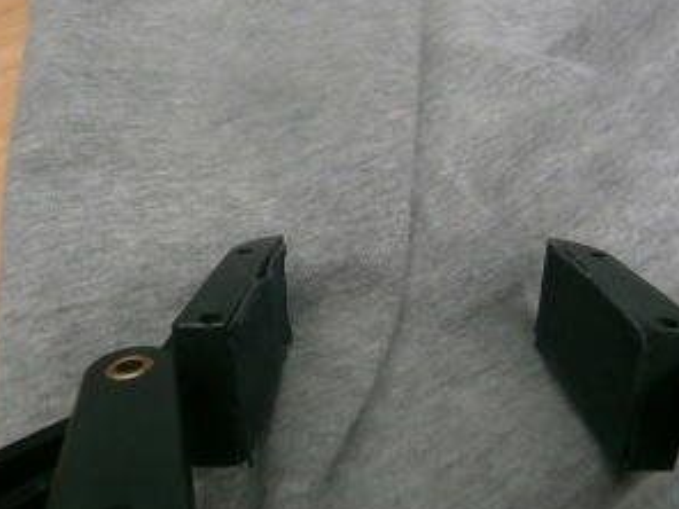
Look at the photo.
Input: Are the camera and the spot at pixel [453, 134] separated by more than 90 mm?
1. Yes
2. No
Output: 1
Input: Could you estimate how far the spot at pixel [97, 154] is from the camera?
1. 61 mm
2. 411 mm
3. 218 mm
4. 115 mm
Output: 4
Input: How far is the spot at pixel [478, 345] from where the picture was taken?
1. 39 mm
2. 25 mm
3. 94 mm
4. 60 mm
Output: 3
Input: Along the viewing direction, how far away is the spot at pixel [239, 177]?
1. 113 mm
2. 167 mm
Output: 1
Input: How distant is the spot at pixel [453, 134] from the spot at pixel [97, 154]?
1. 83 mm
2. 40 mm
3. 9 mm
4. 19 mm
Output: 1
